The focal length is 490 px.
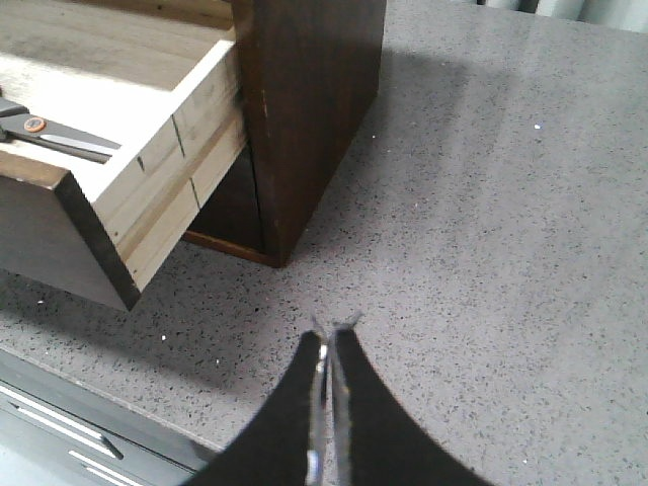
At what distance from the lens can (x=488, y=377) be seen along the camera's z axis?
0.314 meters

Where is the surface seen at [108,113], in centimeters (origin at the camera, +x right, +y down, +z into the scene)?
(-13.1, -7.0, 29.7)

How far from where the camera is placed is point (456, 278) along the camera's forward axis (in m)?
0.364

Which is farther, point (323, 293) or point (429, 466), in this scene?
point (323, 293)

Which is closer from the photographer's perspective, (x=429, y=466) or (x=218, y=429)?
(x=429, y=466)

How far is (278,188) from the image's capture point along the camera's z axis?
31.3 cm

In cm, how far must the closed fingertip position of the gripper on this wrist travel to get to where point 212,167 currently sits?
16.5

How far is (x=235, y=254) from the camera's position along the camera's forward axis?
14.72 inches

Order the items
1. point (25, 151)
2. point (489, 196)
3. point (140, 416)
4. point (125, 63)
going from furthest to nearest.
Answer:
point (489, 196), point (125, 63), point (140, 416), point (25, 151)

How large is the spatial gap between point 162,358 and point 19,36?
9.94 inches

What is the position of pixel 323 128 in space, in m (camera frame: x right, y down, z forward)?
(-0.003, -0.078, 0.370)

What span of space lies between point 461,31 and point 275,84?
16.82 inches

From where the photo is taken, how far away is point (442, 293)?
35.6cm

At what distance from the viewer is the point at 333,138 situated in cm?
40.3

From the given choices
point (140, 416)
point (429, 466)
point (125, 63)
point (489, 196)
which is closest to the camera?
point (429, 466)

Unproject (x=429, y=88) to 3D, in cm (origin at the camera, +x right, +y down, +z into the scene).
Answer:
(10.9, -15.3, 53.1)

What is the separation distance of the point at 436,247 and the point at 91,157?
0.809 ft

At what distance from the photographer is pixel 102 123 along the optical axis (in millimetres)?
291

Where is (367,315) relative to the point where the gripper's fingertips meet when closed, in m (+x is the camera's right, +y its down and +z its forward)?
(0.026, 0.026, 0.227)

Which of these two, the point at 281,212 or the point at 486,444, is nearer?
the point at 486,444

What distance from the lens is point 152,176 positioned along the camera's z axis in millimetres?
211

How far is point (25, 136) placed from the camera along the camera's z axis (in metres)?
0.279

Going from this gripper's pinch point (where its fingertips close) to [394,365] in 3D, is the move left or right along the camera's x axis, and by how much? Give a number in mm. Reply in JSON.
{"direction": "right", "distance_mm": 42}

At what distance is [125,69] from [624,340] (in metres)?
0.376

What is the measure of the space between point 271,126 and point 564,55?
17.71 inches

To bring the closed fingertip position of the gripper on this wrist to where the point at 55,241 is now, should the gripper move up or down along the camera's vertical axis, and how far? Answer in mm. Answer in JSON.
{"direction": "up", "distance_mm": 28}

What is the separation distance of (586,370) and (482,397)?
72 millimetres
